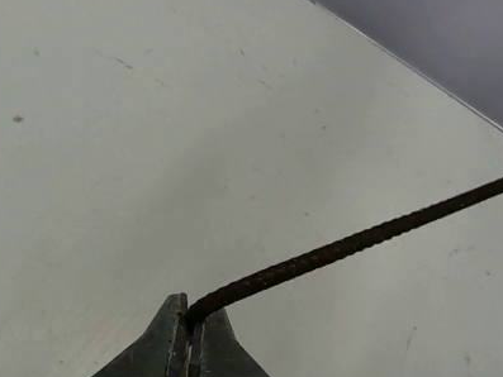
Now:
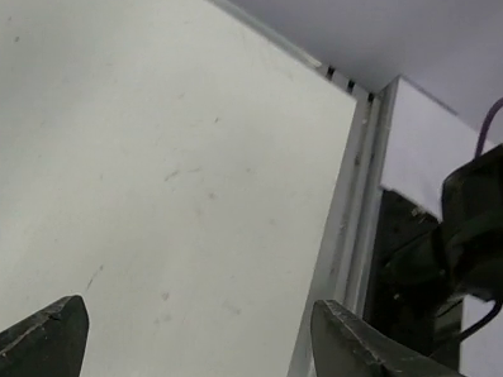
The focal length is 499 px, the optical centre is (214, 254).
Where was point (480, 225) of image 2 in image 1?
moved
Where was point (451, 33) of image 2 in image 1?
out of view
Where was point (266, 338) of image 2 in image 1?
out of view
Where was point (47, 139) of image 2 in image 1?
[359, 212]
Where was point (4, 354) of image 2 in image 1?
on the gripper
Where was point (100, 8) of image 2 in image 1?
[377, 103]
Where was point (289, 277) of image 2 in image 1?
out of view
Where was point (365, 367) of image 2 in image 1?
on the gripper
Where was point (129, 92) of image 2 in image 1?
[411, 177]
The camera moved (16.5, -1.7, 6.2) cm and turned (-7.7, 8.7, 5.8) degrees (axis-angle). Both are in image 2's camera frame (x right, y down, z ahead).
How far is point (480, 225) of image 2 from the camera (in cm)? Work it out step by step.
Same point in image 1: it moved, so can't triangulate
Depth by eye ≈ 33.5 cm
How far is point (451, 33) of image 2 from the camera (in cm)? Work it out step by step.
Same point in image 1: out of view, so can't triangulate
Depth by eye ≈ 54.5 cm
